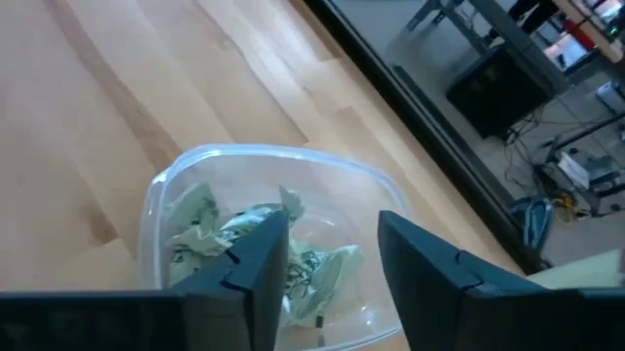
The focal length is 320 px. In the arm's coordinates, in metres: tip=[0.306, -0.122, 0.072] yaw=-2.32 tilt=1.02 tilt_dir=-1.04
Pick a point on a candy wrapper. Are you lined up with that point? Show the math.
Candy wrapper: at (322, 269)
Spot straight below the gripper: (259, 287)
Gap right in the picture ≈ 0.028 m
Gap up in the picture ≈ 0.008 m
Picture right, in the arm's axes = (cos(yaw), sin(yaw)) = (cos(-2.32), sin(-2.32)) = (-0.681, -0.732)
Picture up, in the arm's axes = (-sin(yaw), cos(yaw)) = (0.732, -0.681)
Move = gap right × picture right + gap up × picture up = 0.028 × (-0.681, -0.732) + 0.008 × (0.732, -0.681) = (-0.013, -0.026) m
New position = tip + move = (0.306, -0.122) + (-0.013, -0.026) = (0.293, -0.148) m
Distance to move = √((-0.013)² + (-0.026)²) = 0.029 m
Lined up (within 0.02 m)? 0.029 ≥ 0.02, so no
